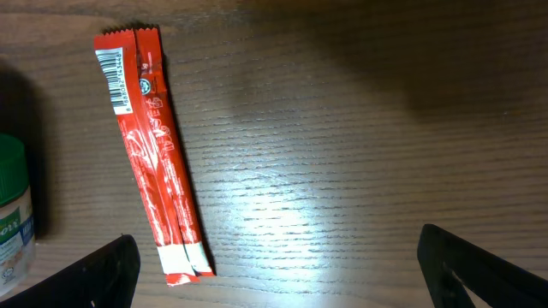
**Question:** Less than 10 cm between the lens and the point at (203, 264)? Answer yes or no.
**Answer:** no

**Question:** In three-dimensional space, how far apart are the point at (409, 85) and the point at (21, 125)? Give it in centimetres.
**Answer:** I'd say 22.1 cm.

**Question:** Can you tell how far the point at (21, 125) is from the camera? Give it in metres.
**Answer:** It's about 0.166 m away.

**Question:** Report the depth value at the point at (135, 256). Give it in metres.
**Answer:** Approximately 0.095 m.

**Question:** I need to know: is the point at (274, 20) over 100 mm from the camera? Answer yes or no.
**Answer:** yes

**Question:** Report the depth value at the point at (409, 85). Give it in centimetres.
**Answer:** 13.4 cm from the camera.

